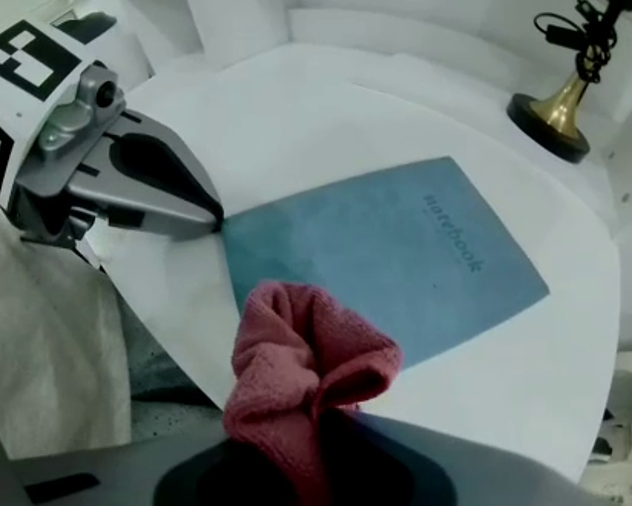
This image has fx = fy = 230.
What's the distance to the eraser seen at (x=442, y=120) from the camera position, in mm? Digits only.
Not in this picture.
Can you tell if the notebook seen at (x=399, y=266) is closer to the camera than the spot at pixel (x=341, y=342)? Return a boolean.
False
